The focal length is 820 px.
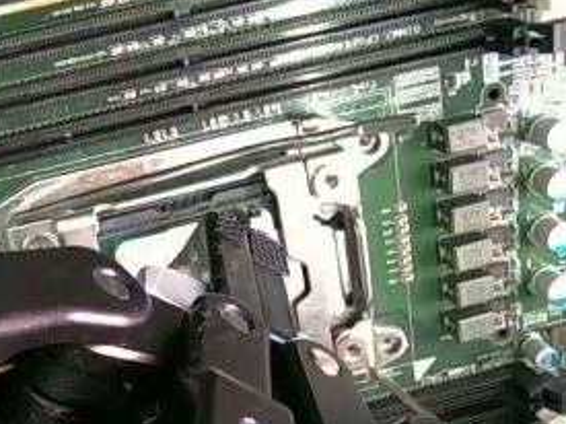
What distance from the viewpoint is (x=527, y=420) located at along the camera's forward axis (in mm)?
227

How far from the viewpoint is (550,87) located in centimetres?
21.2

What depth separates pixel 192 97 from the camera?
7.32 inches

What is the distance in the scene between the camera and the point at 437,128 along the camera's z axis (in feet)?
0.67

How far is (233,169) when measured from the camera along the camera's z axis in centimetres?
19.4

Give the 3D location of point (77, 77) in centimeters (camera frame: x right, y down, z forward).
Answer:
(-4.5, -2.9, 17.8)

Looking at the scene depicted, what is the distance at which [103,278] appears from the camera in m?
0.12

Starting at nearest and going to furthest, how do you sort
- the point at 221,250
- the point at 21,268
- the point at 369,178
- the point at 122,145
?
the point at 21,268 → the point at 221,250 → the point at 122,145 → the point at 369,178

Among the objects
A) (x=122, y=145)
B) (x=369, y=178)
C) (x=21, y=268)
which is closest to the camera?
(x=21, y=268)

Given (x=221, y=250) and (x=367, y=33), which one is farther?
(x=367, y=33)

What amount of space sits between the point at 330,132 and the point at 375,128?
0.01 m

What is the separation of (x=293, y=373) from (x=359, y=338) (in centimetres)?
8.5

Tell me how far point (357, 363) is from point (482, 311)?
3.6 cm

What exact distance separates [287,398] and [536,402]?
120 millimetres

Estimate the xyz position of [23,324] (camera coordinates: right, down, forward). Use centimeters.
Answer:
(-3.2, 1.4, 9.8)

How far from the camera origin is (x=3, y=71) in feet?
0.57

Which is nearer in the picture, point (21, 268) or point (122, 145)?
point (21, 268)

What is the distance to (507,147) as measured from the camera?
0.21m

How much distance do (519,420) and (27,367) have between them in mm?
162

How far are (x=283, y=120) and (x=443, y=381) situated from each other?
0.09m

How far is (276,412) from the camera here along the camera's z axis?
10.2 cm

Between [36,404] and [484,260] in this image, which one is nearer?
[36,404]

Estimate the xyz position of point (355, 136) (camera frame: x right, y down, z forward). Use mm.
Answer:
(17, -17, 201)
